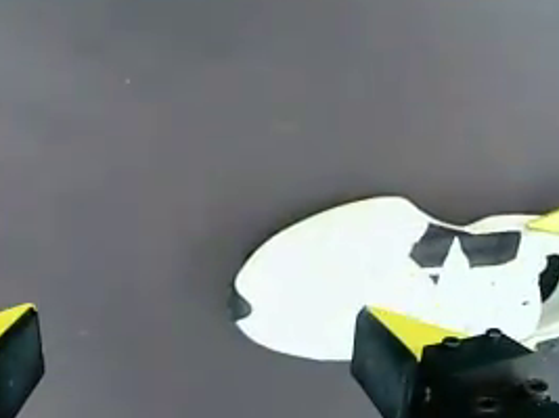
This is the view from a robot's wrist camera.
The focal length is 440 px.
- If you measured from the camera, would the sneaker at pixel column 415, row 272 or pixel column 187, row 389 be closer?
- The sneaker at pixel column 415, row 272 sits closer.
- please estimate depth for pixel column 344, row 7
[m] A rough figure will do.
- About 0.31 m.
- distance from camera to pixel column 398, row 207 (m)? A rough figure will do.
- That's 0.32 m.
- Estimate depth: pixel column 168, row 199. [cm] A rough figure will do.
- Looks like 31 cm.
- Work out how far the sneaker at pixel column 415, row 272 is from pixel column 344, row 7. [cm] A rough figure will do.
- Around 20 cm.
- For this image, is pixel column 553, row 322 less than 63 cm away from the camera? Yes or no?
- yes
